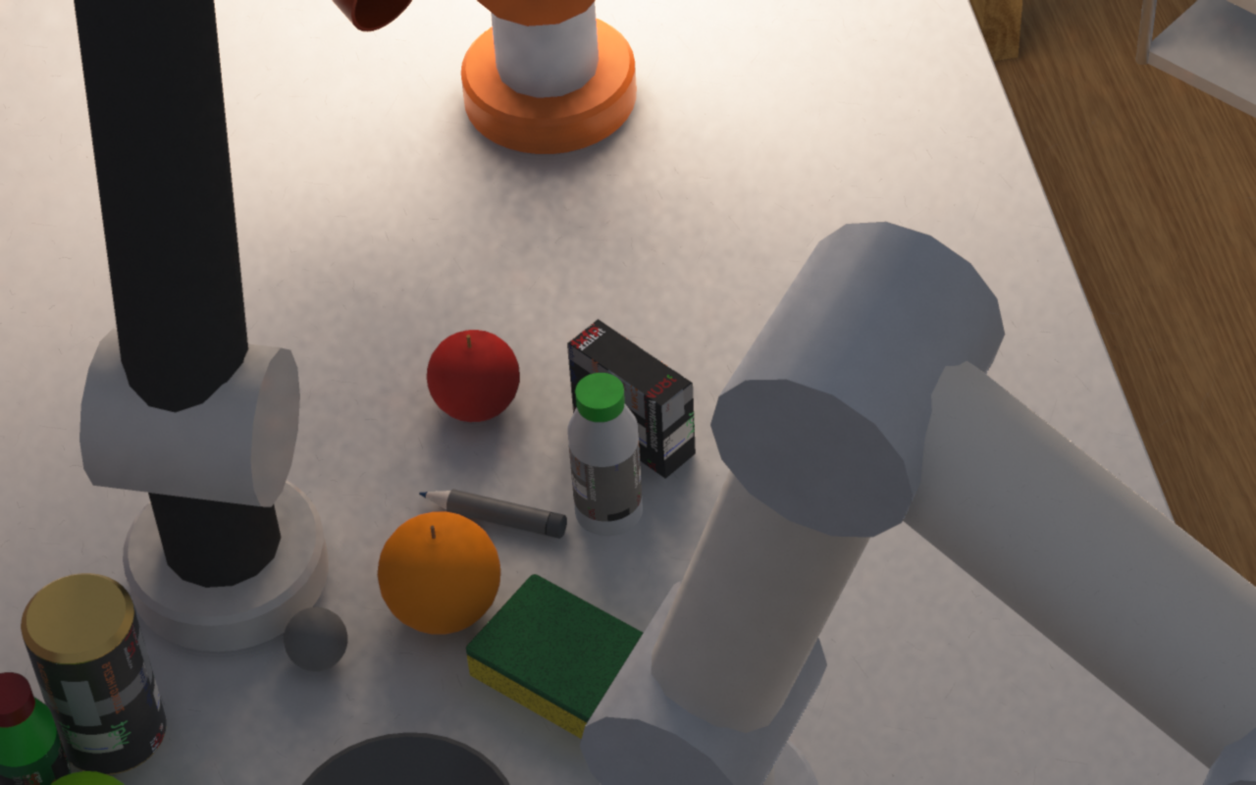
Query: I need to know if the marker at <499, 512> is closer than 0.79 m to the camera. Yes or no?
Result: No
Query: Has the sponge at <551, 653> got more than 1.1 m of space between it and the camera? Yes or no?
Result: Yes
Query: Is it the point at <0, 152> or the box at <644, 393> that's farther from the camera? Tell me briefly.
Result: The more distant is the point at <0, 152>.
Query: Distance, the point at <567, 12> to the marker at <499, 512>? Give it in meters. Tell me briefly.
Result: 0.38 m or so.
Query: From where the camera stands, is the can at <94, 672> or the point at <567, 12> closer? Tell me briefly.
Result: The can at <94, 672> is nearer the lens.
